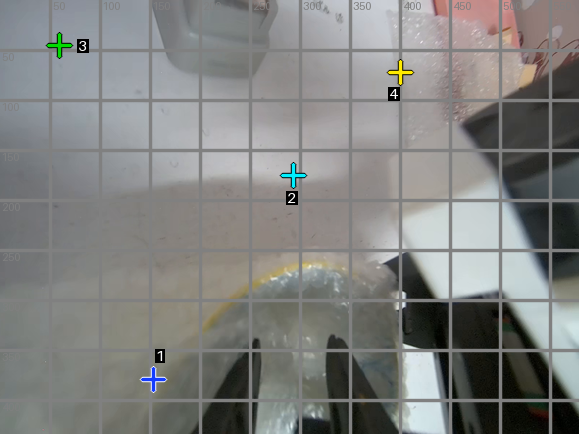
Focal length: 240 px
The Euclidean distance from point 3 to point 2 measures 121 mm.
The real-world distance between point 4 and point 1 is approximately 294 mm.
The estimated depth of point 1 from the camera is 115 mm.
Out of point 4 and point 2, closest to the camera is point 2.
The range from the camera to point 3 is 101 mm.
